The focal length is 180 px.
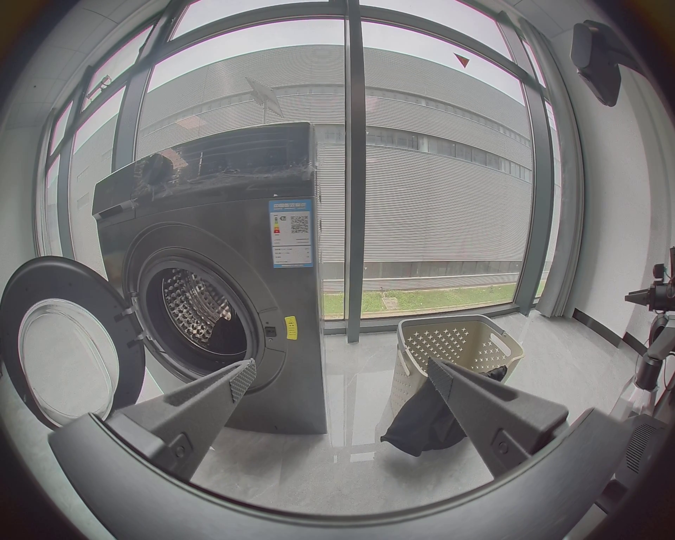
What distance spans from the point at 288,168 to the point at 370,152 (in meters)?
0.775

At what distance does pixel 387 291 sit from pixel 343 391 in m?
0.612

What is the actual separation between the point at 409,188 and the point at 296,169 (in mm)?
840

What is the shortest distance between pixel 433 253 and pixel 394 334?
0.544 m

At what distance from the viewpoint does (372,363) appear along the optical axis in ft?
2.727

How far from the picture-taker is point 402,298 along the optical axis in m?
1.097

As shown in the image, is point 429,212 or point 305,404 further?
point 429,212

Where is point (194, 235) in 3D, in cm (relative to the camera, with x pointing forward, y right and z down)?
(27.5, -25.6, -6.1)

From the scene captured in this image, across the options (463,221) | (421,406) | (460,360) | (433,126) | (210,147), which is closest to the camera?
(210,147)

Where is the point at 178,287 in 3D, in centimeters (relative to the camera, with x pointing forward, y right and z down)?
(44.3, -47.5, 5.3)

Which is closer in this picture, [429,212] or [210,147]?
[210,147]

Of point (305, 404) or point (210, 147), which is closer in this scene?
point (210, 147)

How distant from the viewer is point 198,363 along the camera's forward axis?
0.393m

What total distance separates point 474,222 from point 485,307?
0.693 metres

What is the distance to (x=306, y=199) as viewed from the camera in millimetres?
271

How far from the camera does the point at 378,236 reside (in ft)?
3.191

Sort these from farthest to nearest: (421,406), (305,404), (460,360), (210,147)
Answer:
(460,360) > (305,404) > (421,406) > (210,147)

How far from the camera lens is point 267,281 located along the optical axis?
30.8cm

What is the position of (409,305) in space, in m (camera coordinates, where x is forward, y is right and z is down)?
(1.118, 0.465, 0.233)

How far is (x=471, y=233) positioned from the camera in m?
1.002

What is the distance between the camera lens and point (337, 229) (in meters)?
0.924

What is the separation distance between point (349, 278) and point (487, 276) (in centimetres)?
107.2

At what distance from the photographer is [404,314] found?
3.702ft
